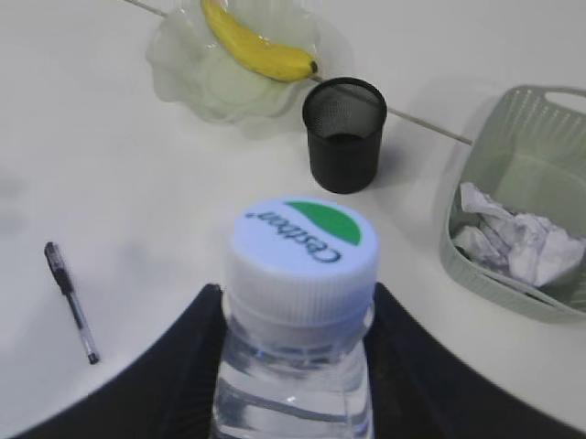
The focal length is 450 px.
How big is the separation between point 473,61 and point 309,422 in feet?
1.909

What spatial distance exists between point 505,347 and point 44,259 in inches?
19.67

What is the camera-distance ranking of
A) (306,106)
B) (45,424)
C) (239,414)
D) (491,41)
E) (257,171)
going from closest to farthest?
(45,424)
(239,414)
(306,106)
(257,171)
(491,41)

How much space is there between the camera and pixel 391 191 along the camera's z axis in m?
0.515

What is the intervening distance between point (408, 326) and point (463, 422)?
3.1 cm

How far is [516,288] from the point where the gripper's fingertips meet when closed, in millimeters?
322

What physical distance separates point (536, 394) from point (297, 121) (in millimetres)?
386

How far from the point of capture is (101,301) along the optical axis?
0.489 metres

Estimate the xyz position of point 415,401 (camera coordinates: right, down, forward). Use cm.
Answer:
(1.9, 3.1, 7.0)

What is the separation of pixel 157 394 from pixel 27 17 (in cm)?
81.9

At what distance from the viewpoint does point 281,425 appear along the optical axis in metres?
0.106

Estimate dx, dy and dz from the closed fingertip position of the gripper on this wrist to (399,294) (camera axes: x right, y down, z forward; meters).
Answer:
(0.109, 0.069, 0.340)

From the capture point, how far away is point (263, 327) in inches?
3.87

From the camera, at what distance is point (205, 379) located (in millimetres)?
90

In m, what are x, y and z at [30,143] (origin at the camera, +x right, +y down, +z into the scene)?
(-0.349, -0.078, 0.598)

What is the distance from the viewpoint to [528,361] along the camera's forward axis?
421 mm

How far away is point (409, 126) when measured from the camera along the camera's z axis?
55.3 cm

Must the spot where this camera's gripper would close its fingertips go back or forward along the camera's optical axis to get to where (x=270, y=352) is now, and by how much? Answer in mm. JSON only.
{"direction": "back", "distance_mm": 19}

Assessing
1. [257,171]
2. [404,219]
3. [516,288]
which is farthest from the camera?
[257,171]

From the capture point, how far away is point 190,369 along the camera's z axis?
78 mm

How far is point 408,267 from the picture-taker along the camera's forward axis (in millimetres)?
473

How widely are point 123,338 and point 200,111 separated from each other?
0.290 metres

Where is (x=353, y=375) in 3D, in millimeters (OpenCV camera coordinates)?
(14, 42, 110)

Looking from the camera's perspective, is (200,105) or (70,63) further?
(70,63)

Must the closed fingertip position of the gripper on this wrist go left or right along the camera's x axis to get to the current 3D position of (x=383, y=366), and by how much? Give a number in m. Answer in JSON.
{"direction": "right", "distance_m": 0.019}

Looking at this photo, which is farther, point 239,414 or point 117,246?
point 117,246

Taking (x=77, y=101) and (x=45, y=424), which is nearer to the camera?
(x=45, y=424)
